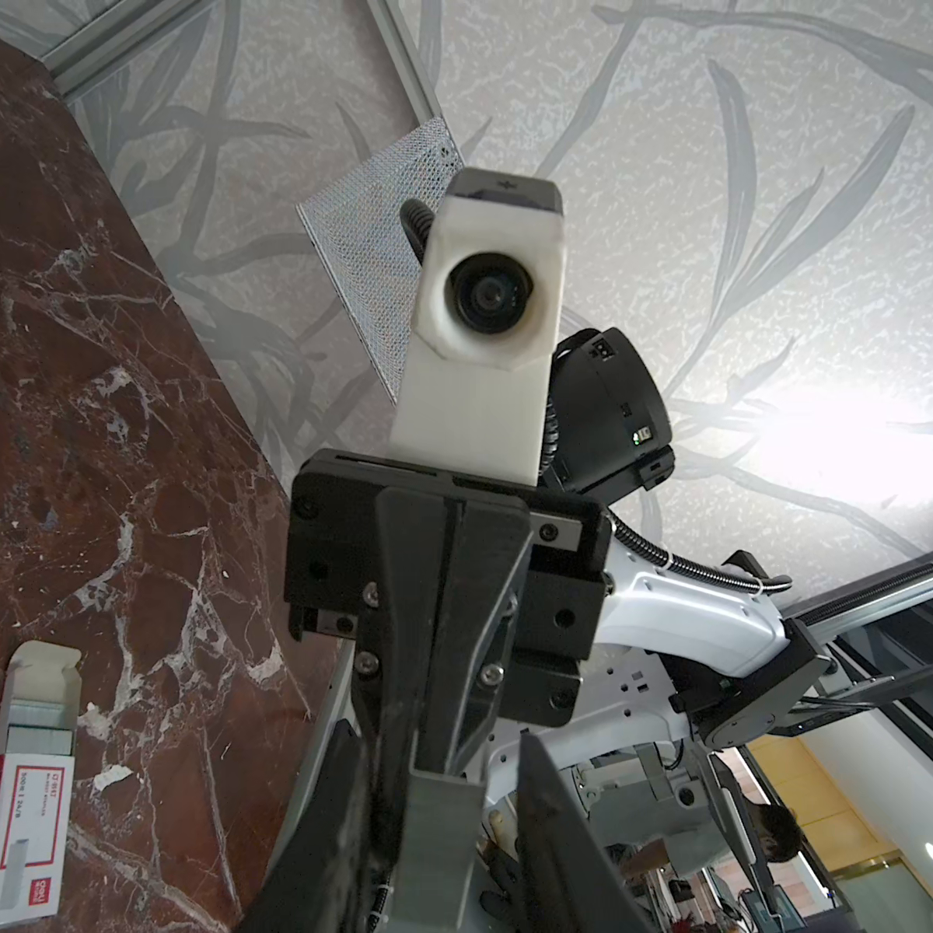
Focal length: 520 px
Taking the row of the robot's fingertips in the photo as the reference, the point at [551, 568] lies above it.
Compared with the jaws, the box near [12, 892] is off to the left.
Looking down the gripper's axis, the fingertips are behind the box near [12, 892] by 7.8cm.
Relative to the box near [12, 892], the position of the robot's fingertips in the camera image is higher.
